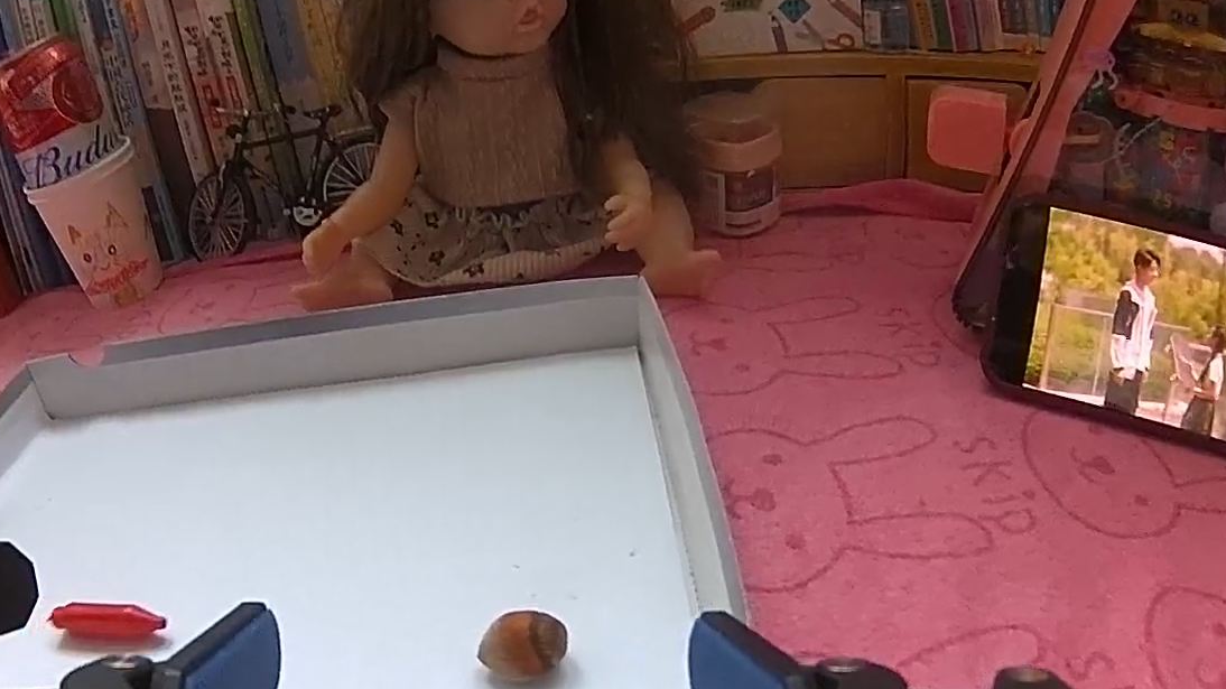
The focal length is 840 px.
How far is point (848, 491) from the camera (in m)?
0.26
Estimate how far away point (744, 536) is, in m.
0.25
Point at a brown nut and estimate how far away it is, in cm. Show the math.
Position in the image: (526, 643)
Edges: (479, 646), (567, 646)
Size in the image = 567 - 479 = 88 px
Physical size ~ 2.3 cm
Distance = focal length * physical size / size in the image = 840 * 2.3 / 88 = 22.0 cm
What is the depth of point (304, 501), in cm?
30.1
